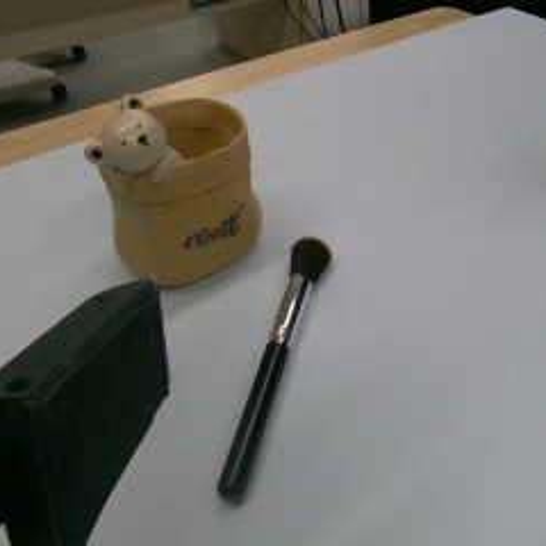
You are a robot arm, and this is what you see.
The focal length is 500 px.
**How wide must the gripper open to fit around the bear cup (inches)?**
2.9 inches.

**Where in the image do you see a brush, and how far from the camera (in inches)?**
(274, 365), 9.2 inches

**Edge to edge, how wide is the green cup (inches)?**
I don't see the green cup anywhere in the frame.

